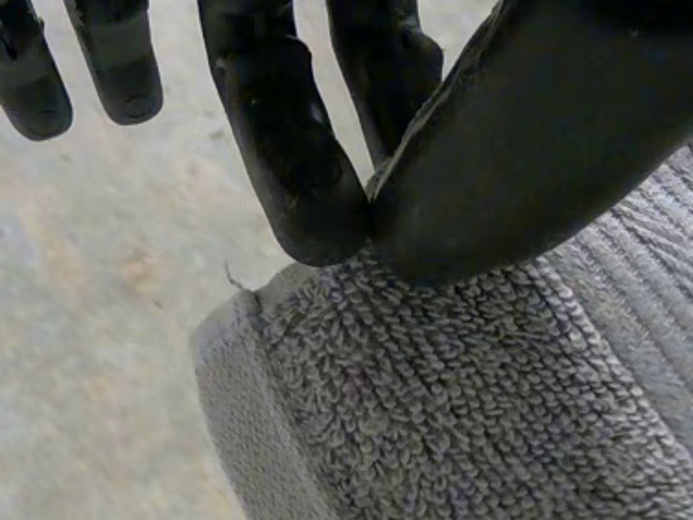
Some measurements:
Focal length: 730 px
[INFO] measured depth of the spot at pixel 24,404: 595 millimeters
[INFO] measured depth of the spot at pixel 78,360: 609 millimeters
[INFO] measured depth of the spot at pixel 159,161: 648 millimeters
